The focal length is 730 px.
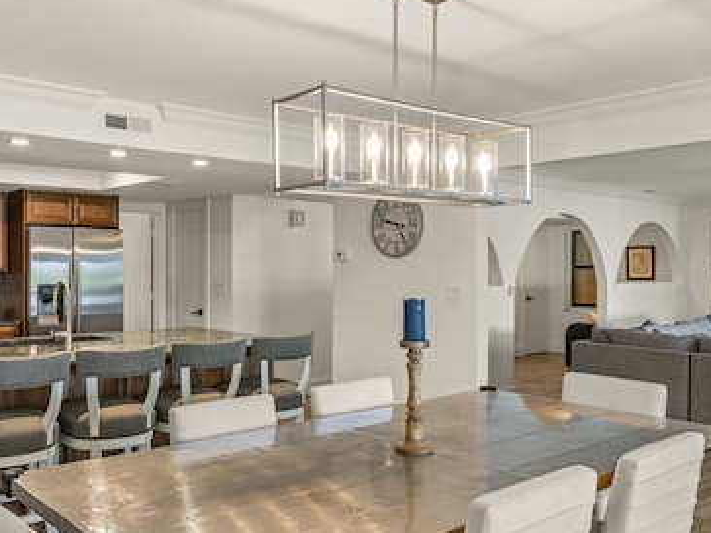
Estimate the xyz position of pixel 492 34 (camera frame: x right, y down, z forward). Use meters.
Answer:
(0.56, -0.97, 3.16)

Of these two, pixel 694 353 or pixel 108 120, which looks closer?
pixel 108 120

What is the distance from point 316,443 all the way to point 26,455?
158cm

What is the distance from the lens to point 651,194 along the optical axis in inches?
348

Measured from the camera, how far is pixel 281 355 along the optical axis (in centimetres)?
416

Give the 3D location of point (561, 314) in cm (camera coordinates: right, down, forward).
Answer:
(309, 74, 1153)

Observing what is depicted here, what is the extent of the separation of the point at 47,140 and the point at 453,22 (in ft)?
7.47

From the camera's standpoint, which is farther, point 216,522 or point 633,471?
point 633,471

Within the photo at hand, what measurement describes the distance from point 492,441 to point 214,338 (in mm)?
2381

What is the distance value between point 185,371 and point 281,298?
3.89m

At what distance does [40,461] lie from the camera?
3337 millimetres

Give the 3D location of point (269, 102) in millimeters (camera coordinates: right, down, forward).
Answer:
(-518, -968, 4334)

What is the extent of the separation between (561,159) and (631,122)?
489 mm

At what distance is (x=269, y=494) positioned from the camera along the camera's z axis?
194 cm

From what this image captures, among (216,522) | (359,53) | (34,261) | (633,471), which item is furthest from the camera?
(34,261)

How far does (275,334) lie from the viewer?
753 cm

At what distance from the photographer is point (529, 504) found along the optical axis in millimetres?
1683

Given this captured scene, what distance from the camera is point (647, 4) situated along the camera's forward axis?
2.87m

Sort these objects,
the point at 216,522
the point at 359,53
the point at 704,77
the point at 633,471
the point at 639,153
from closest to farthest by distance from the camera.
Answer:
the point at 216,522, the point at 633,471, the point at 359,53, the point at 704,77, the point at 639,153

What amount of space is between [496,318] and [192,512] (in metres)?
5.23

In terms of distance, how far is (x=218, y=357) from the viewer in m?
3.92

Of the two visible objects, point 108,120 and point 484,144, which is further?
point 108,120

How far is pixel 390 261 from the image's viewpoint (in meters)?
6.24
